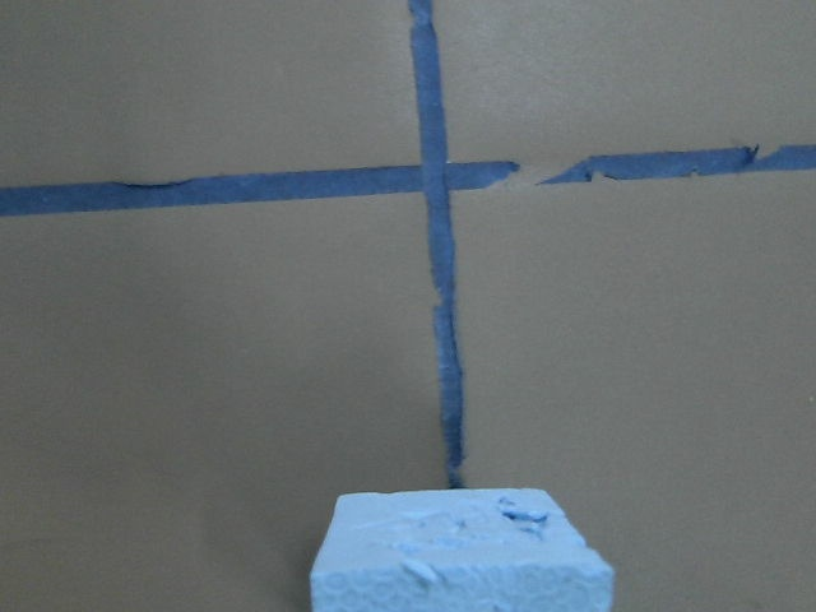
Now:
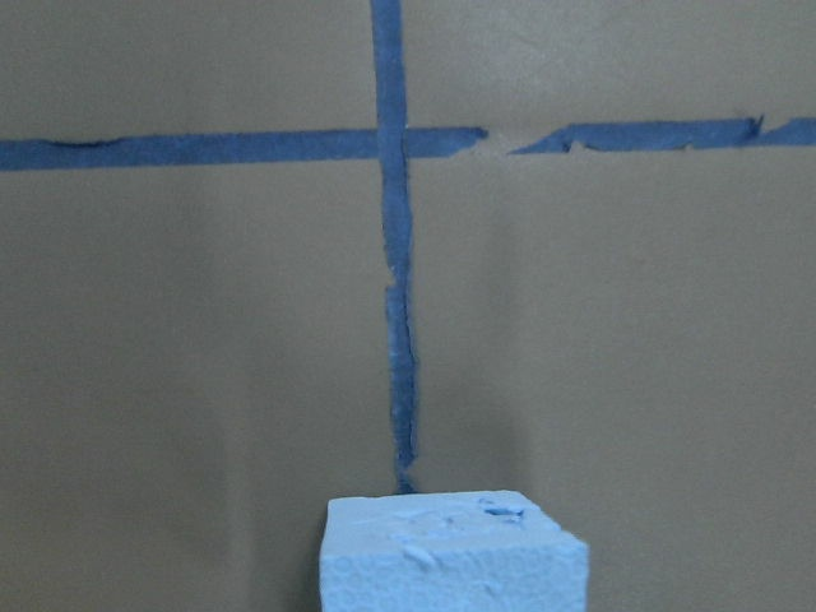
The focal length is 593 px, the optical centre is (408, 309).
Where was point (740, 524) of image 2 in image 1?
[748, 505]
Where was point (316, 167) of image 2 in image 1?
[368, 201]
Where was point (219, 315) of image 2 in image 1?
[287, 337]
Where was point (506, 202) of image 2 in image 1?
[537, 227]
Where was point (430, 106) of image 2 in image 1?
[467, 143]
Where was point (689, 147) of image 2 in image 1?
[694, 174]
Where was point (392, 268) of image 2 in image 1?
[438, 289]
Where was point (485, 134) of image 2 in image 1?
[516, 167]
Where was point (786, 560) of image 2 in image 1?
[788, 535]
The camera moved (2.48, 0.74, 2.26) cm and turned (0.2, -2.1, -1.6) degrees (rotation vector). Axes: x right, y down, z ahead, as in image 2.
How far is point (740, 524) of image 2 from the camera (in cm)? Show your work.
Match in image 1: (748, 505)
Lens distortion: small
Without the rotation = (748, 505) rotated by (-0.2, 2.1, 1.6) degrees = (772, 522)
Disparity in x = 772 - 740 = 32 px
Pixels from centre = 772 - 408 = 364 px
Depth = (focal length · move right - pixels from centre · move ahead) / disparity = (593 · 2.48 - 364 · 2.26) / 32 = (1470.64 - 822.64) / 32 = 648 / 32 = 20.2 cm
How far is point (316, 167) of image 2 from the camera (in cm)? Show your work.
Match in image 1: (368, 201)
Lens distortion: small
Without the rotation = (368, 201) rotated by (-0.2, 2.1, 1.6) degrees = (393, 203)
Disparity in x = 393 - 316 = 77 px
Pixels from centre = 393 - 408 = -15 px
Depth = (focal length · move right - pixels from centre · move ahead) / disparity = (593 · 2.48 - (-15) · 2.26) / 77 = (1470.64 - (-33.9)) / 77 = 1504.54 / 77 = 19.5 cm
